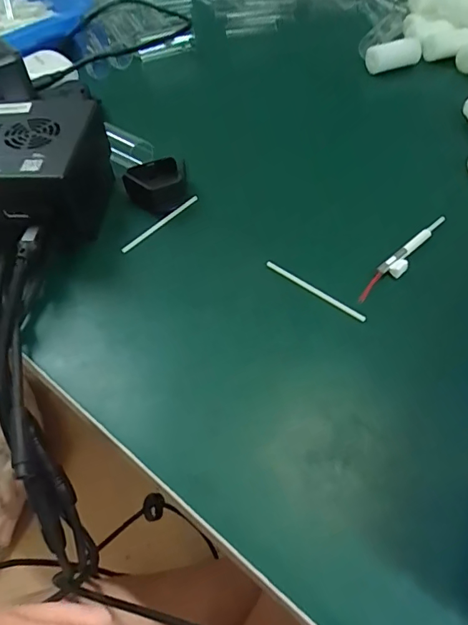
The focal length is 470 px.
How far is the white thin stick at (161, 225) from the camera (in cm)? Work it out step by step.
Edges: (122, 252), (197, 196)
Actual size ~ 5.6 cm
Apparent size = sqrt((197 - 122)**2 + (252 - 196)**2) = 94 px
Distance from the camera = focal length * actual size / apparent size = 470 * 5.6 / 94 = 28.0 cm
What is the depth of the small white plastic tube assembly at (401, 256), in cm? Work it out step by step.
Edges: (444, 216), (359, 303)
Actual size ~ 6.5 cm
Apparent size = sqrt((444 - 359)**2 + (303 - 216)**2) = 122 px
Distance from the camera = focal length * actual size / apparent size = 470 * 6.5 / 122 = 25.0 cm
